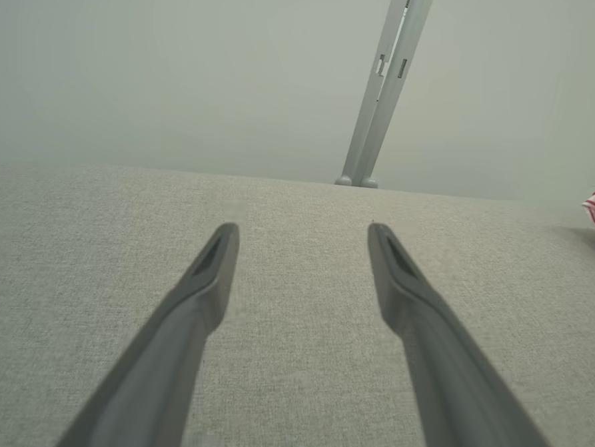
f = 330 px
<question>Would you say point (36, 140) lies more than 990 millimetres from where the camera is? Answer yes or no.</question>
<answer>no</answer>
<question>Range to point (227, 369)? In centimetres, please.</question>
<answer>19.1 centimetres</answer>
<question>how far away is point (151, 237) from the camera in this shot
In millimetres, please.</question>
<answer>268 millimetres</answer>
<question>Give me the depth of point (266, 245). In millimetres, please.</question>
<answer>286 millimetres</answer>
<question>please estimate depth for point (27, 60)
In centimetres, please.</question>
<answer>51.8 centimetres</answer>
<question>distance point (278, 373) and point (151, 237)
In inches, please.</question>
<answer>6.1 inches</answer>
